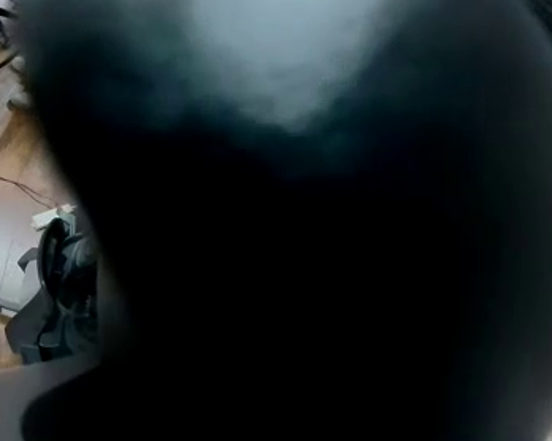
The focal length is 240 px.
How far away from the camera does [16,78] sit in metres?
0.74

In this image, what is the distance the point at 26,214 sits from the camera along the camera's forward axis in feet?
2.12

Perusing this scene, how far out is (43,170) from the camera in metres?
0.78

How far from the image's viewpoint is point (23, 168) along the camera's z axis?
0.68 meters

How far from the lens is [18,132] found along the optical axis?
69.9 centimetres
